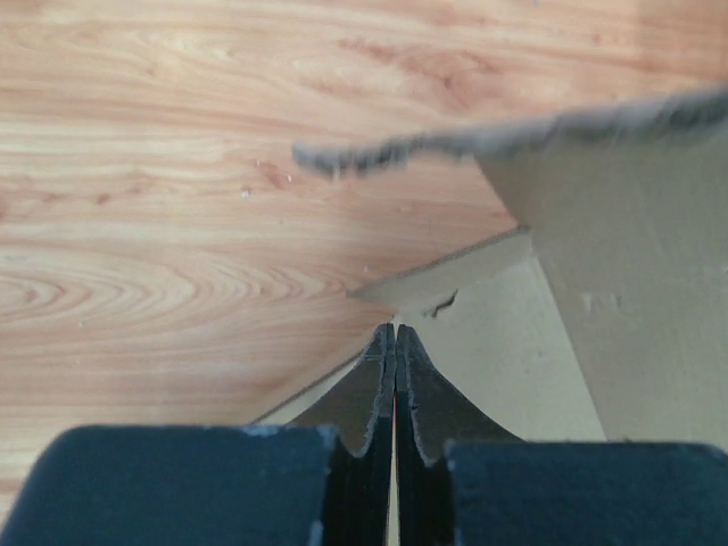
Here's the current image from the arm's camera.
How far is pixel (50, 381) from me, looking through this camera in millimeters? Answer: Somewhere near 330 millimetres.
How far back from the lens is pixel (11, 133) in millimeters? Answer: Roughly 349 millimetres.
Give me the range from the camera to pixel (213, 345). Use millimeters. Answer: Close to 343 millimetres.
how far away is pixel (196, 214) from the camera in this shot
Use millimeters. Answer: Its depth is about 354 millimetres.
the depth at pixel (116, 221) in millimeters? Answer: That's 348 millimetres.
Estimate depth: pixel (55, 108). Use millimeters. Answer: It's roughly 355 millimetres from the lens.
